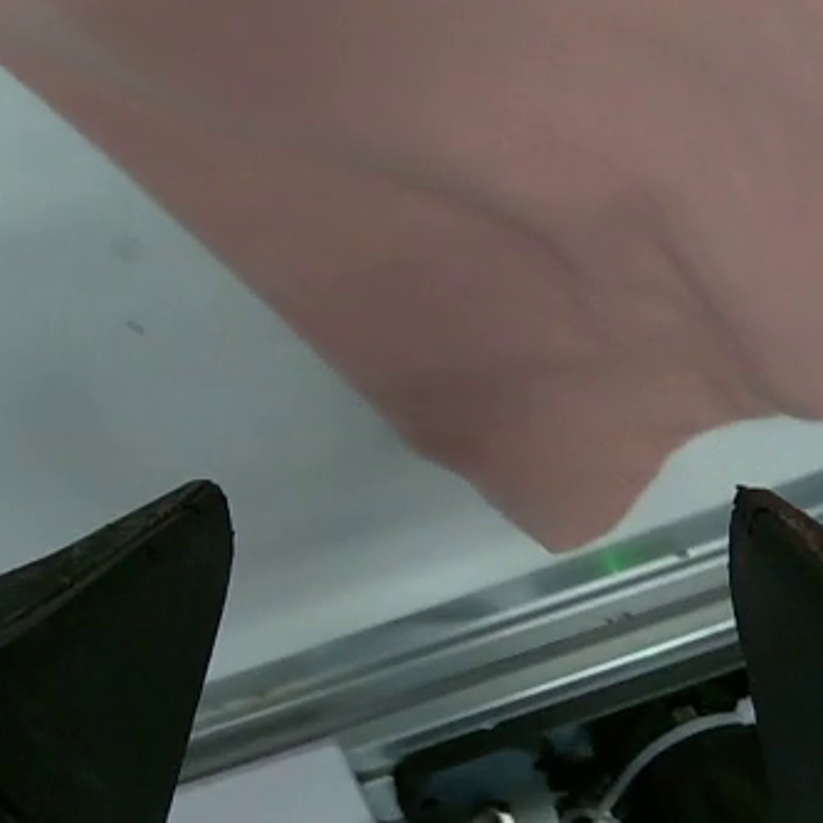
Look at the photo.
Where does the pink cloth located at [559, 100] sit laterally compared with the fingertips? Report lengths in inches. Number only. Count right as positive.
+0.6
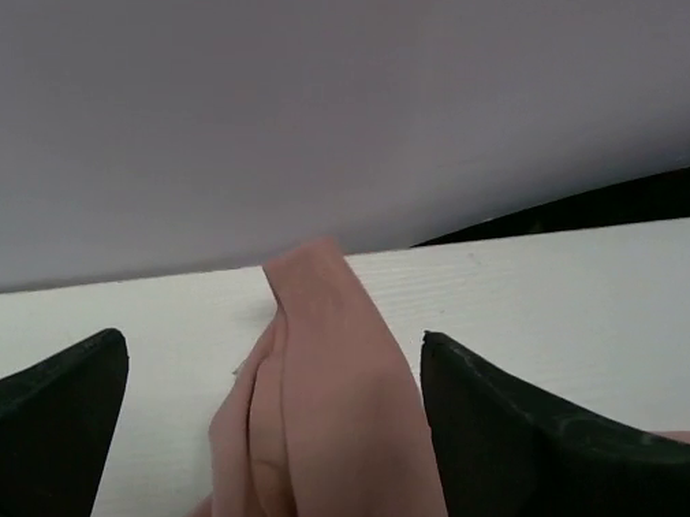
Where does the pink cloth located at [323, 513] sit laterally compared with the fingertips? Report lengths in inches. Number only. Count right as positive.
+0.7
